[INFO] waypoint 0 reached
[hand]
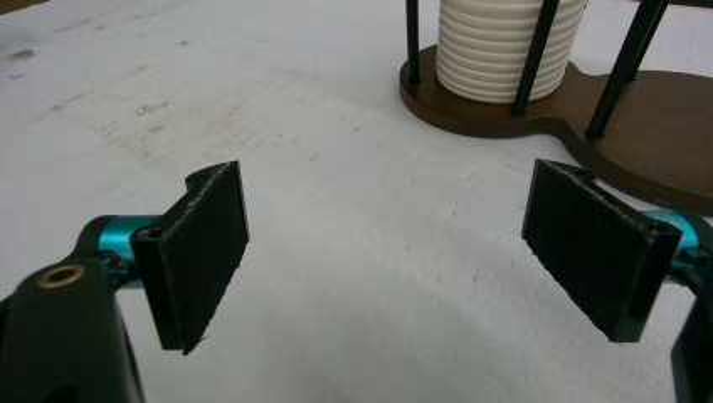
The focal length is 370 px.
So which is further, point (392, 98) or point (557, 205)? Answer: Of point (392, 98) and point (557, 205), the one sitting further away is point (392, 98).
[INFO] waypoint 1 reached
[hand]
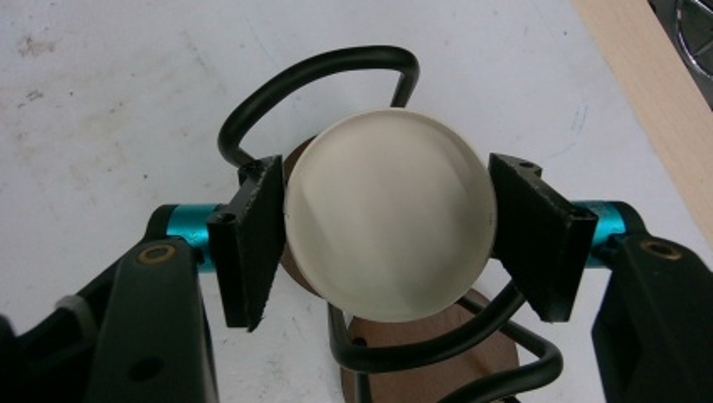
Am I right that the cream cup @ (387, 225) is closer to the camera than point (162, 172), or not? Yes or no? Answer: yes
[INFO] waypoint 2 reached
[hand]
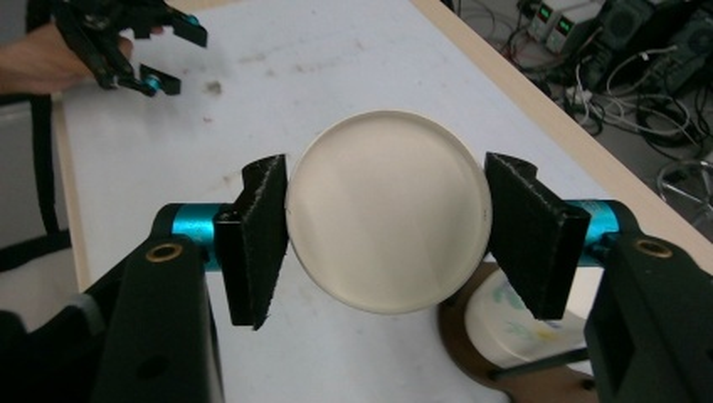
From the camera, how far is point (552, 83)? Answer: Point (552, 83) is at a depth of 148.9 cm.
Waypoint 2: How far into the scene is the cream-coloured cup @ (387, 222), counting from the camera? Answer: From the lens, the cream-coloured cup @ (387, 222) is about 9.9 cm away.
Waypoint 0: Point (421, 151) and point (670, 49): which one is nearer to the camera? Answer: For point (421, 151) versus point (670, 49), closer to the camera is point (421, 151).
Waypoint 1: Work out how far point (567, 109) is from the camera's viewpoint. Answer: The distance between the lens and point (567, 109) is 23.4 cm.
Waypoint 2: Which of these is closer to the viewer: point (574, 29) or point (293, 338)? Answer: Depth-wise, of point (574, 29) and point (293, 338), the nearer is point (293, 338).
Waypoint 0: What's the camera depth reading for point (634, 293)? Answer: Point (634, 293) lies at roughly 7.1 cm from the camera.
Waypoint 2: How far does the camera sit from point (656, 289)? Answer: Relative to the camera, point (656, 289) sits at a depth of 6.0 cm.
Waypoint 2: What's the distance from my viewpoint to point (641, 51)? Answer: Point (641, 51) has a depth from the camera of 135.7 cm.
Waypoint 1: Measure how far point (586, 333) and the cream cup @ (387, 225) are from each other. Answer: A string stretched from point (586, 333) to the cream cup @ (387, 225) would measure 20.8 cm.
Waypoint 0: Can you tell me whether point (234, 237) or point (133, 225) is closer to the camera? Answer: When point (234, 237) and point (133, 225) are compared by distance to the camera, the closer is point (133, 225).
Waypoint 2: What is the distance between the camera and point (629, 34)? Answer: Point (629, 34) sits 128.9 cm from the camera.
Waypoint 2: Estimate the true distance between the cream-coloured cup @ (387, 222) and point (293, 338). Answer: The distance from the cream-coloured cup @ (387, 222) to point (293, 338) is 23.9 cm.
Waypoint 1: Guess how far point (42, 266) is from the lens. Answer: Point (42, 266) is at a depth of 21.4 cm.
